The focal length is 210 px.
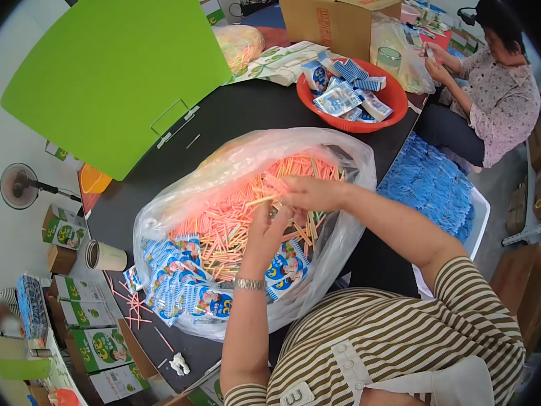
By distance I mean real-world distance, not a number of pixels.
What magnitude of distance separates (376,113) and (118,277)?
88.7cm

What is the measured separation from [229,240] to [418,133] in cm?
76.9

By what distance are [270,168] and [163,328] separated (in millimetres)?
503

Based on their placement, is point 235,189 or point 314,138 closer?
point 314,138

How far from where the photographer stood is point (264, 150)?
1.278ft

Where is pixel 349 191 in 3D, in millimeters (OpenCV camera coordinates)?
(120, -18, 299)

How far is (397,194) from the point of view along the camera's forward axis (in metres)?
0.585

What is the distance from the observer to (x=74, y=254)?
1372 millimetres

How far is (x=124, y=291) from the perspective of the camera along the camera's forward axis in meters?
0.477

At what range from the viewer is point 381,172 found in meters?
0.437

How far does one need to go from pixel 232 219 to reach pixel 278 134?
21.4cm

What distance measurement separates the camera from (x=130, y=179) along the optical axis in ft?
2.099

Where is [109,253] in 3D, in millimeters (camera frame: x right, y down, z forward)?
(-458, 141, 446)

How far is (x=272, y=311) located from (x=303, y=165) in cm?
33.0

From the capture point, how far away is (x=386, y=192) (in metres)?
0.586

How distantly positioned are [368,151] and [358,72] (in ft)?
0.892

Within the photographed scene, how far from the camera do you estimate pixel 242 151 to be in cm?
40.6

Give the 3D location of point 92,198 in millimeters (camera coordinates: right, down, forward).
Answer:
(-785, -27, 664)

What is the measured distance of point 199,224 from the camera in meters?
0.488
